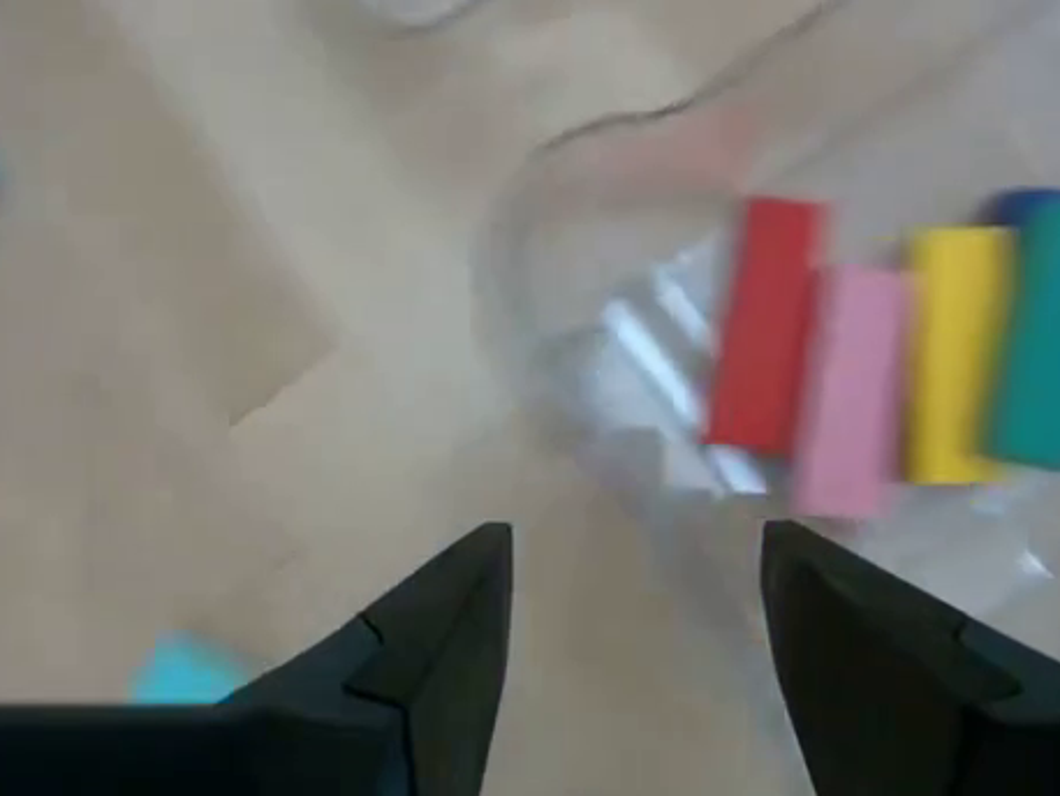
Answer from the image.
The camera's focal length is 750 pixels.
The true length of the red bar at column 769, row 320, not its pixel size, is 7.5 cm.
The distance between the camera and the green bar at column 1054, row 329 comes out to 20.6 cm.
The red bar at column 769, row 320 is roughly 2.5 cm across.
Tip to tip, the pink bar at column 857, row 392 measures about 7.2 cm.
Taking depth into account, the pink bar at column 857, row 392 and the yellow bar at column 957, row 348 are 3.2 cm apart.
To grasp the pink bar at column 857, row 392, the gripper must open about 2.8 cm.
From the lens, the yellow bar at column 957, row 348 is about 21.6 cm away.
